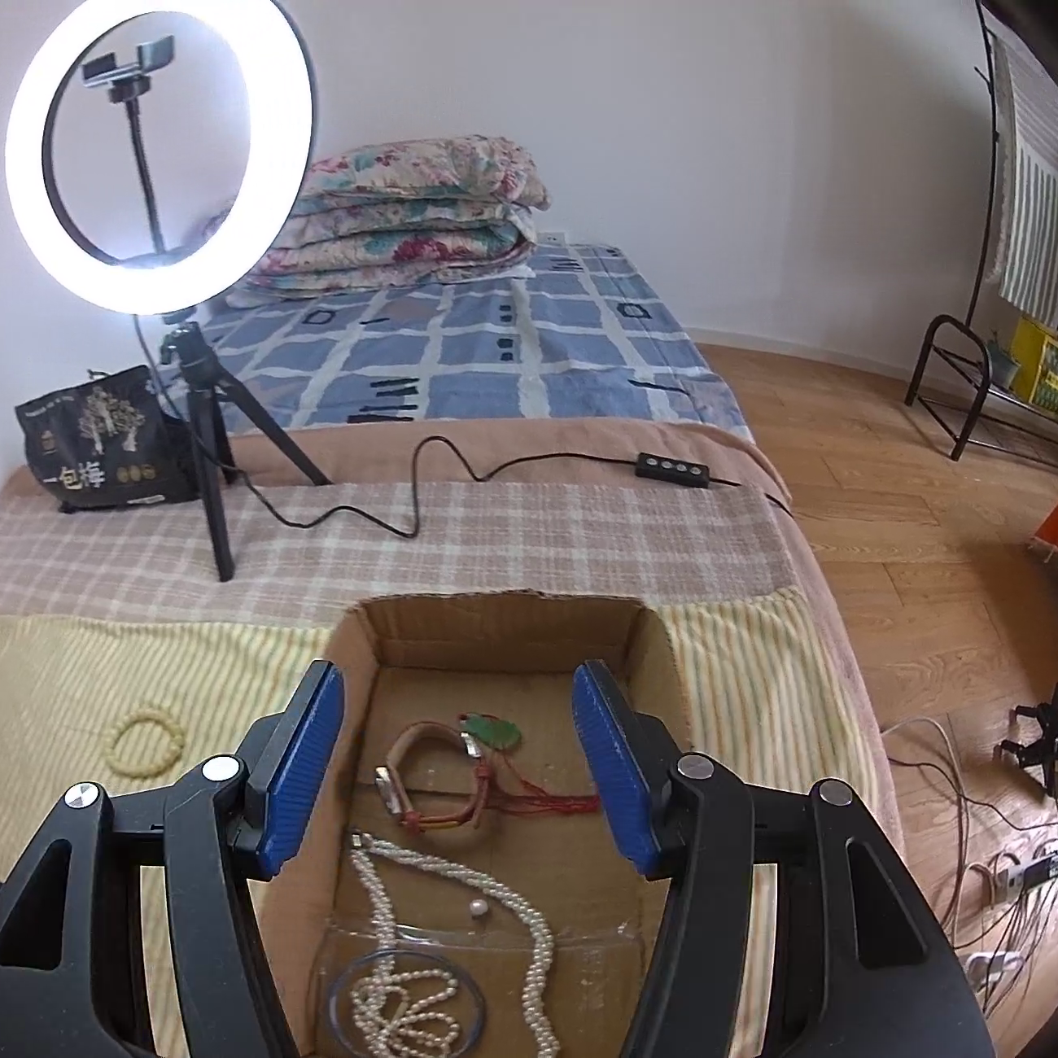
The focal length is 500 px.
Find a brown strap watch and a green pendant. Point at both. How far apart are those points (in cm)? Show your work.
Brown strap watch: at (436, 772), depth: about 24.3 cm
Green pendant: at (493, 727), depth: about 25.5 cm
Difference across the image: about 3.7 cm
Depth difference = 25.5 - 24.3 = 1.2 cm
Distance = sqrt(difference across the image^2 + depth difference^2) = sqrt(3.7^2 + 1.2^2) = 3.9 cm
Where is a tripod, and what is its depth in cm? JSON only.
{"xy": [207, 456], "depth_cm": 34.5}
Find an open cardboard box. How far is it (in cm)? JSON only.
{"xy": [355, 652], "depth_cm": 26.2}
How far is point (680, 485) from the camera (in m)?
0.407
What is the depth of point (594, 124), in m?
0.958
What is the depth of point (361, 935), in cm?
18.2
